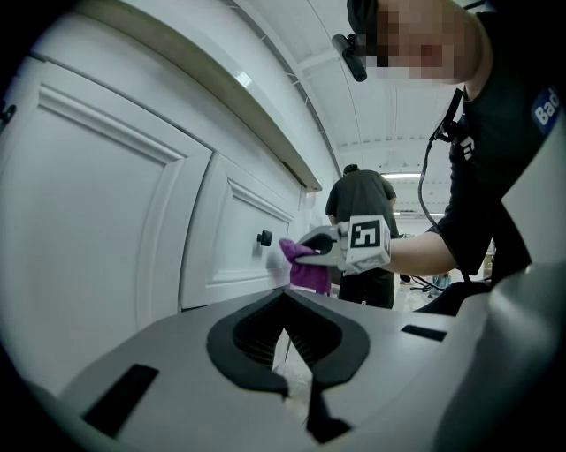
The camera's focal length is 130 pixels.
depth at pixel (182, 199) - 0.136 meters
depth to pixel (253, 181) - 0.234 meters
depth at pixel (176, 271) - 0.129 meters
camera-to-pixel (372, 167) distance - 3.110 meters
